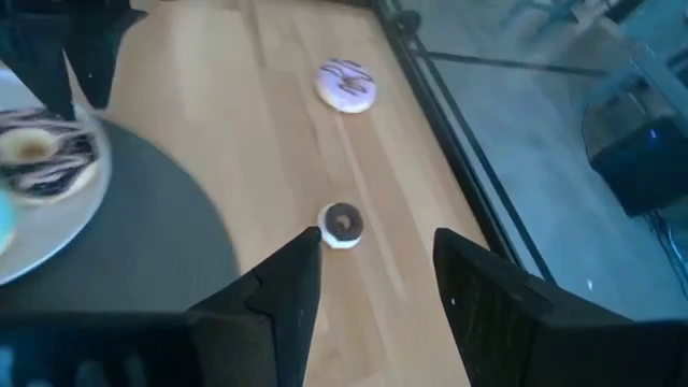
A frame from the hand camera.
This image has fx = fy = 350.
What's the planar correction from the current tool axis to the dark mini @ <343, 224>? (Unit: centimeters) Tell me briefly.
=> Go 1.2 centimeters to the left and 10.0 centimeters down.
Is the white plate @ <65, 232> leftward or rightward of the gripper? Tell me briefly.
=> Left!
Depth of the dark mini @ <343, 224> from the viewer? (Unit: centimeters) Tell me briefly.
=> Looks like 36.0 centimeters.
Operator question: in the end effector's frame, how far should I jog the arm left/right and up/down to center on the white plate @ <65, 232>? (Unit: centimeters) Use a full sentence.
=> It's 21.8 centimeters to the left and 6.1 centimeters down in the gripper's frame.
